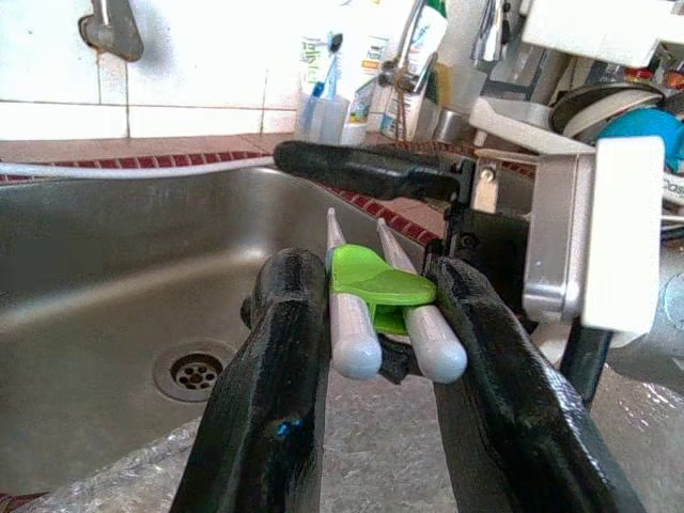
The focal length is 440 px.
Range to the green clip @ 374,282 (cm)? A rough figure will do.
Close to 9 cm.
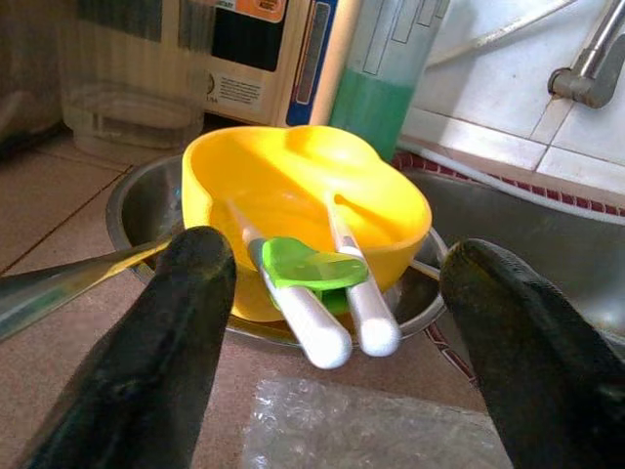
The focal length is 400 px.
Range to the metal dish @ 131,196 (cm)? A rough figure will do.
Close to 18 cm.
